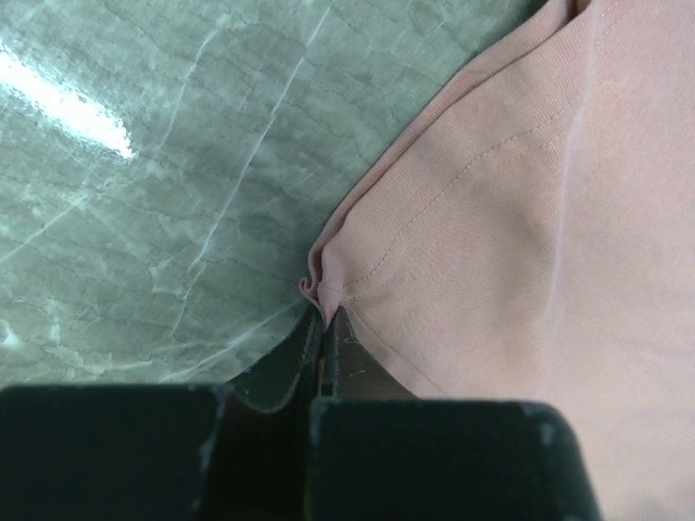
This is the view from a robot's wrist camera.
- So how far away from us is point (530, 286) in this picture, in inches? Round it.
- 7 inches
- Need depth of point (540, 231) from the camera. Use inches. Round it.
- 6 inches
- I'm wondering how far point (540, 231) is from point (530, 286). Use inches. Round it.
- 1 inch
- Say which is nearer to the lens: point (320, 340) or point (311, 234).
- Point (320, 340)
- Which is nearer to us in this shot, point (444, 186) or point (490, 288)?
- Point (444, 186)
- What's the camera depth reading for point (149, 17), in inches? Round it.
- 4 inches
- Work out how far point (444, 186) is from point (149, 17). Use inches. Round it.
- 4 inches
